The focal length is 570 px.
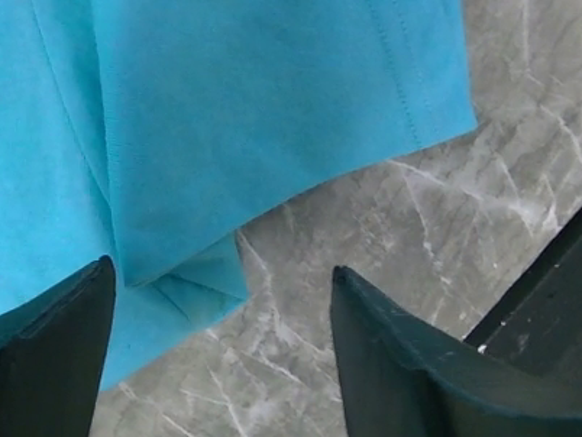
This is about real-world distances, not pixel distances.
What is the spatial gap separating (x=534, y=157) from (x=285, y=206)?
0.283ft

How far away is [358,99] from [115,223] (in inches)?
3.16

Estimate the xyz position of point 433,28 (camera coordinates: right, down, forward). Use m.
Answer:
(0.042, -0.056, 0.170)

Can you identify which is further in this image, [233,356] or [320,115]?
[233,356]

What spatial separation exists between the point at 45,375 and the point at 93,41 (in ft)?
0.301

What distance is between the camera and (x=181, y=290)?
16.5cm

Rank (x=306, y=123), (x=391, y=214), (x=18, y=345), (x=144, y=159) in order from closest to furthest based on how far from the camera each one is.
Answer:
1. (x=18, y=345)
2. (x=144, y=159)
3. (x=306, y=123)
4. (x=391, y=214)

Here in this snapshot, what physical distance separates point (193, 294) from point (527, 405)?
11.6cm

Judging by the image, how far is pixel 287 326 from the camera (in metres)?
0.200

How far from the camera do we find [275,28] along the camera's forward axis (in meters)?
0.159

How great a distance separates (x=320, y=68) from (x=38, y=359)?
0.113 meters

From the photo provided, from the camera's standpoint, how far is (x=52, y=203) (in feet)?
0.537

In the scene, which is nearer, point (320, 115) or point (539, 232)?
point (320, 115)

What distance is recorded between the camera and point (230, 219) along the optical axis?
165 millimetres

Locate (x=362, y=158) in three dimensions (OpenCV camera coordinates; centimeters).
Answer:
(2.2, -1.9, 18.0)

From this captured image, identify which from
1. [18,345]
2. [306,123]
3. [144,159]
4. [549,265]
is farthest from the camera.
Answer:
[549,265]

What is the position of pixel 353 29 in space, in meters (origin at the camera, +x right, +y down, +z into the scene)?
(0.018, -0.055, 0.165)

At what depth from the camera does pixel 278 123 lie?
166 millimetres

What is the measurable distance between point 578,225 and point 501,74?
0.219ft

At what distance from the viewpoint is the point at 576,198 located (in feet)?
0.679

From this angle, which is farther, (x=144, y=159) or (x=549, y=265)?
(x=549, y=265)

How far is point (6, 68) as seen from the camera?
147mm

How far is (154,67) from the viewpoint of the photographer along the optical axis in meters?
0.148
